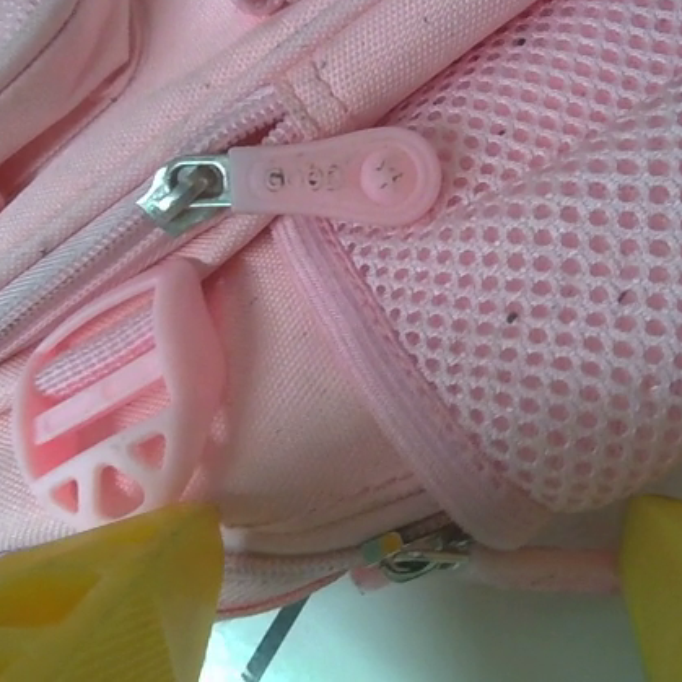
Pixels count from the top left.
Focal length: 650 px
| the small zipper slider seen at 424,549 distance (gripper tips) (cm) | 0.5 |
